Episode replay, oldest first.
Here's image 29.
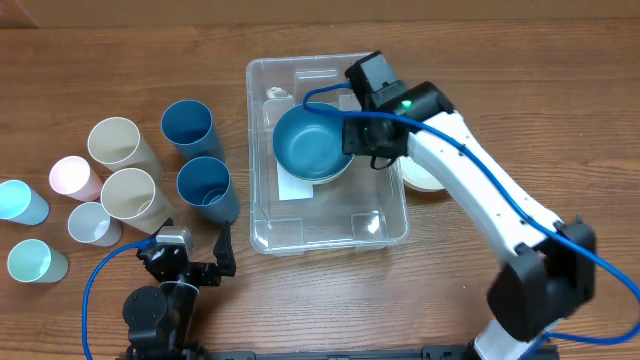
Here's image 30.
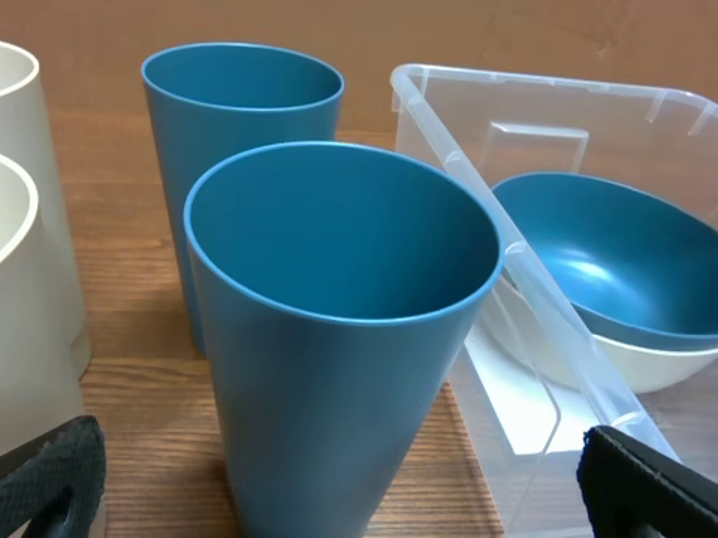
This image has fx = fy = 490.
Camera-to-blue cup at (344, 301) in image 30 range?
8.3 inches.
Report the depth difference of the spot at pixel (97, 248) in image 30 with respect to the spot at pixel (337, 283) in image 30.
6.1 inches.
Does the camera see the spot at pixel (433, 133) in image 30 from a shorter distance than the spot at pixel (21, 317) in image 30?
No.
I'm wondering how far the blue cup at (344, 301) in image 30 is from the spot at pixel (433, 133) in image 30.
5.0 inches.
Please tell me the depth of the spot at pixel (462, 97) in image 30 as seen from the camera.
15.3 inches.
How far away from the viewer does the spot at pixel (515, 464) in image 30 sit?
10.4 inches.
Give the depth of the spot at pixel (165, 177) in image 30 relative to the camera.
8.7 inches.
